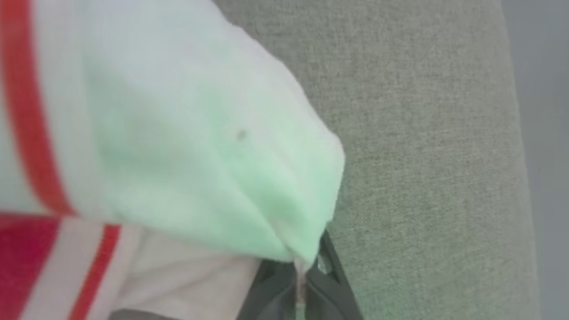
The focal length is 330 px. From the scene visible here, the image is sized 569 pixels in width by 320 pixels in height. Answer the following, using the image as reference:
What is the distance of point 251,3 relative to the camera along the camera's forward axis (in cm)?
12.4

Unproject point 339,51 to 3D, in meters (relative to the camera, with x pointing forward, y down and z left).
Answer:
(0.134, -0.044, -0.022)

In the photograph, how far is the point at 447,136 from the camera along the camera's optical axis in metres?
0.148

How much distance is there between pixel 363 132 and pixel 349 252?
0.048 metres

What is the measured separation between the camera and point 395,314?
0.129 metres

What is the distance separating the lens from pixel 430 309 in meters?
0.134

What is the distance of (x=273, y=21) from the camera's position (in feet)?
0.413

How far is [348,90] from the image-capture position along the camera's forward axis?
133 mm

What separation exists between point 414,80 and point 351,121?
39 mm

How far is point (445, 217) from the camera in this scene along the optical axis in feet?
0.468

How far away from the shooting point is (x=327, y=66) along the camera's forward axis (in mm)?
131

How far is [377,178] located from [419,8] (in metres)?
0.083

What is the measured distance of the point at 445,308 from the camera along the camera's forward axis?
13.6 centimetres

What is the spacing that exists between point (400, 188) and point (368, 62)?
5.4 centimetres

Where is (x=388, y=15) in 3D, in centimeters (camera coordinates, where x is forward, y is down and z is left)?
(14.4, -6.3, -4.5)

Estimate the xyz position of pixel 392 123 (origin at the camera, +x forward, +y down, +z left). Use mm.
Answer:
(138, -15, -46)

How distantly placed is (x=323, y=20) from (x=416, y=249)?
102 millimetres
